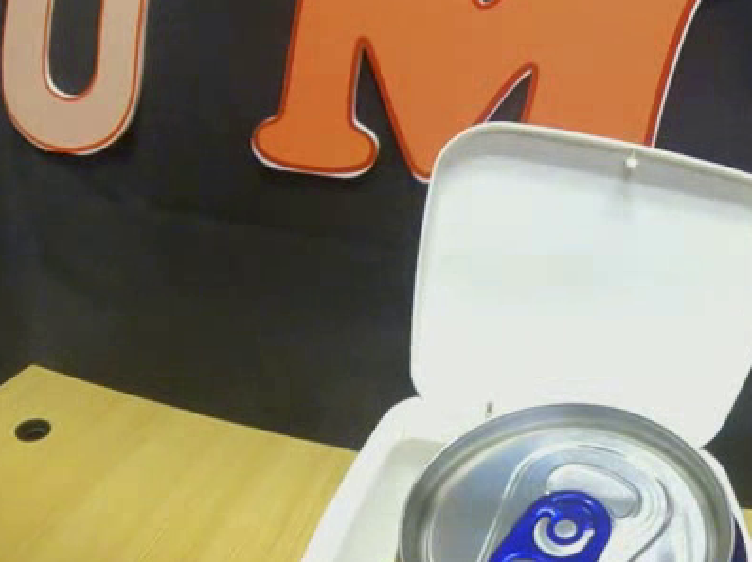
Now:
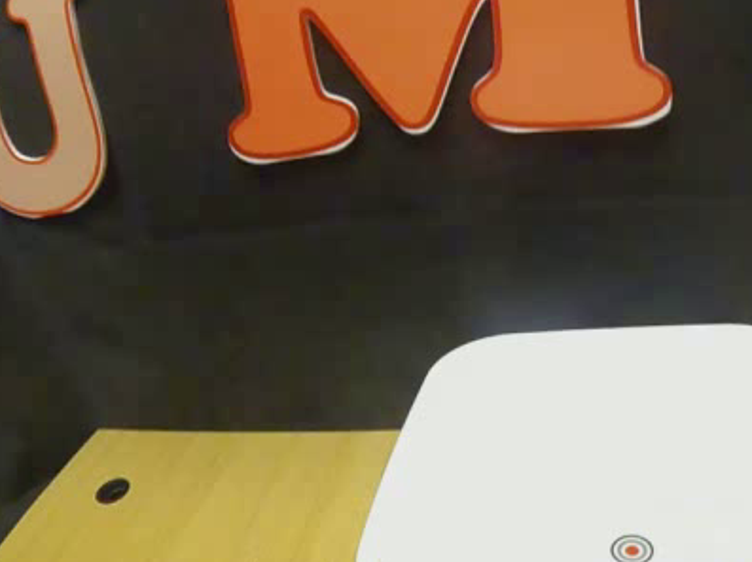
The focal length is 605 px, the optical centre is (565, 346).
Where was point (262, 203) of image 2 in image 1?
[259, 202]
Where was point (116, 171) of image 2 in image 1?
[136, 131]
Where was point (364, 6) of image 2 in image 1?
[416, 51]
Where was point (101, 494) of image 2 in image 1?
[21, 429]
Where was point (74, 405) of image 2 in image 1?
[18, 336]
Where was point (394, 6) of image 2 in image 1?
[444, 59]
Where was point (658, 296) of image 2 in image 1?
hidden
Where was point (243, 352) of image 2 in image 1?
[196, 335]
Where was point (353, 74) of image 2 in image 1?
[385, 111]
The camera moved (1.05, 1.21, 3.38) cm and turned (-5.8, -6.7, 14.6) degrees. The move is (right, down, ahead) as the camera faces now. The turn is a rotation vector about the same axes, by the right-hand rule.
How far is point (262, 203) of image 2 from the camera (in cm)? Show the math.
Same point in image 1: (259, 202)
Lens distortion: too large to triangulate
Depth by eye ≈ 44.0 cm
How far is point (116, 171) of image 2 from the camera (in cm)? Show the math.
Same point in image 1: (136, 131)
Lens distortion: too large to triangulate
Depth by eye ≈ 40.5 cm
